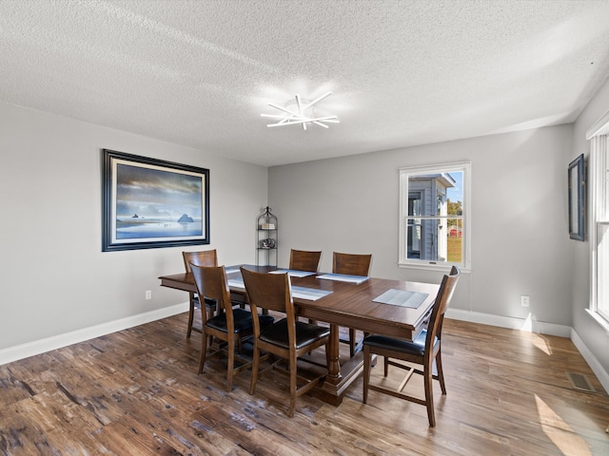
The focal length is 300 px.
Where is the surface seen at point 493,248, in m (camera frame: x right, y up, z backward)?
(2.39, -0.26, -3.74)

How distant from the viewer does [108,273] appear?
354 centimetres

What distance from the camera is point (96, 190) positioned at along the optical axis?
3.42 meters

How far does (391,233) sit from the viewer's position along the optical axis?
4.46 metres

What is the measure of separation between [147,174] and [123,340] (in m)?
2.04

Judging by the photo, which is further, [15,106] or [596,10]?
[15,106]

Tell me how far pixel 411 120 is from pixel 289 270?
7.00 ft

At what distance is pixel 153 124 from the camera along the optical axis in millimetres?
3408

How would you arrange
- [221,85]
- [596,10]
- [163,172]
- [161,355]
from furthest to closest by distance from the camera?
[163,172]
[161,355]
[221,85]
[596,10]

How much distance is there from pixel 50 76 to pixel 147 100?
2.20 ft

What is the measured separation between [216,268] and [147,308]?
7.65ft

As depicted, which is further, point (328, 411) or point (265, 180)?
point (265, 180)

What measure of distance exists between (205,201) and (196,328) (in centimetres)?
201

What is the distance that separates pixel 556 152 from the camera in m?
3.39

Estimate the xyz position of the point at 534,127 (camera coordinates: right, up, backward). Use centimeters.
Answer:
(269, 118, -347)

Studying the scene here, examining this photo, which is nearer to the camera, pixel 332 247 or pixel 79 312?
pixel 79 312

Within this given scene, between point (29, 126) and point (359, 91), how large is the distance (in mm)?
3210

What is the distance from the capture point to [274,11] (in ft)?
5.25

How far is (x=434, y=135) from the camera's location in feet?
12.3

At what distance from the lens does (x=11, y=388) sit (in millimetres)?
2332

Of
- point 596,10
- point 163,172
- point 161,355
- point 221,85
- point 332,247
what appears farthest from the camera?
point 332,247

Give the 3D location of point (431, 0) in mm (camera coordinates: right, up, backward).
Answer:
(649, 1164, -1512)

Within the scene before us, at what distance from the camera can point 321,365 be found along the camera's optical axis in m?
2.56
